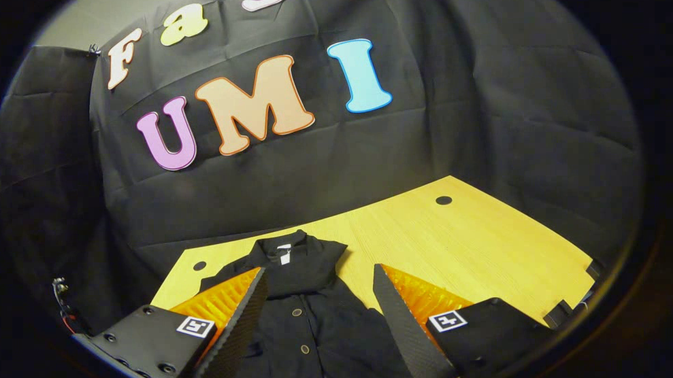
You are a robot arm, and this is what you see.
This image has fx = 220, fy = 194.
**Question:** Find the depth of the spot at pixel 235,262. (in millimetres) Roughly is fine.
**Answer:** 567 mm

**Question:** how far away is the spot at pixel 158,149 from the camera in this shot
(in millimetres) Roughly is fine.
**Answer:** 645 mm

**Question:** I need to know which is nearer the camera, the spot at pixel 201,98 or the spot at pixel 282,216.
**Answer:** The spot at pixel 201,98

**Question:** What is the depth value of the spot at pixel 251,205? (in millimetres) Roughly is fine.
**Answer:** 792 mm

